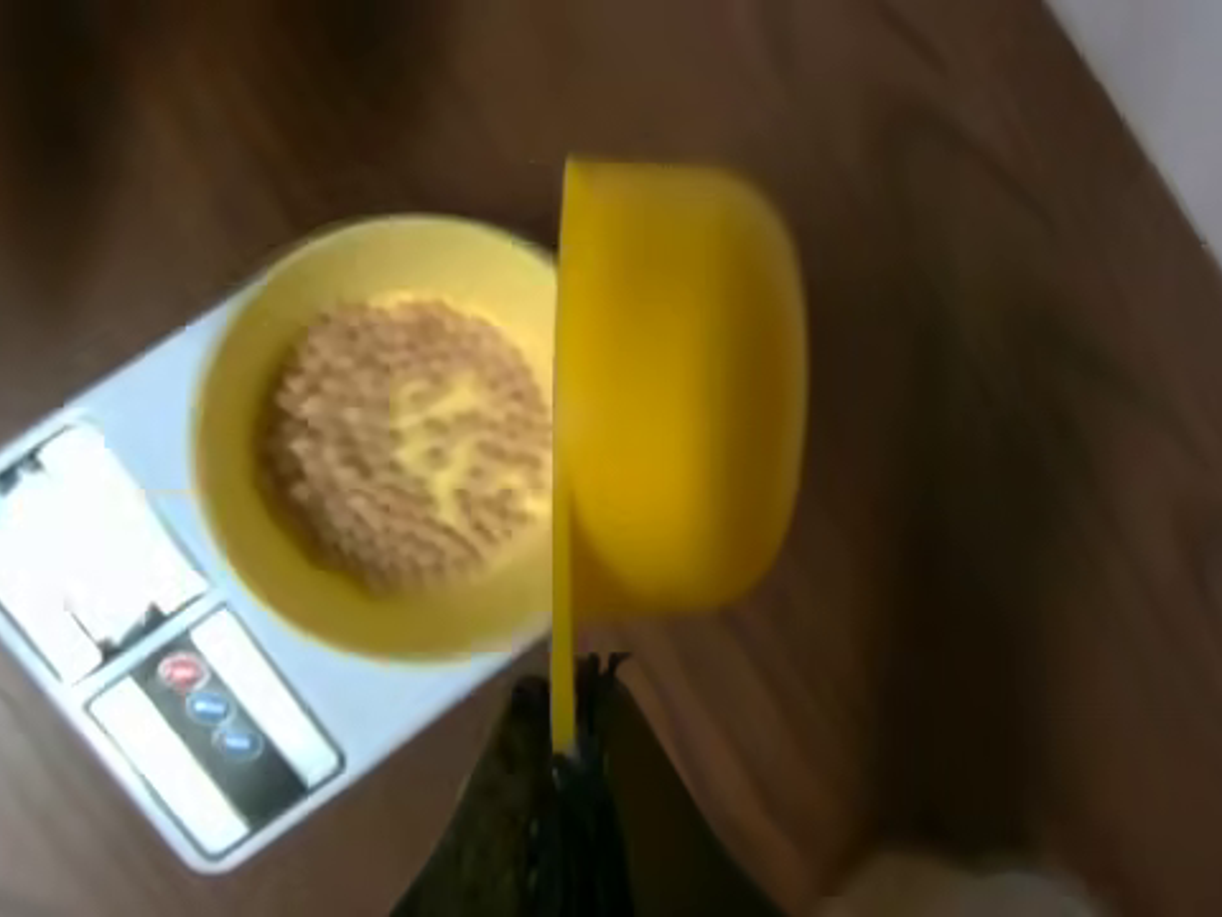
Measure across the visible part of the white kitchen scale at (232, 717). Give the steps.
Actual size ≈ 15.3 cm
Edge pixels: (74, 399), (370, 768)
Size in the image = √((370 − 74)² + (768 − 399)²) = 473 px
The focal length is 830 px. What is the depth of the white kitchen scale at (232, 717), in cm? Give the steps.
Distance from the camera = focal length × actual size / size in the image = 830 × 15.3 / 473 = 26.8 cm
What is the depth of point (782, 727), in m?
0.335
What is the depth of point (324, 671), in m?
0.274
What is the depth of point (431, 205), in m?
0.304
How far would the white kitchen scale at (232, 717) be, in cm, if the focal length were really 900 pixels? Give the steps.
Distance from the camera = focal length × actual size / size in the image = 900 × 15.3 / 473 = 29.1 cm
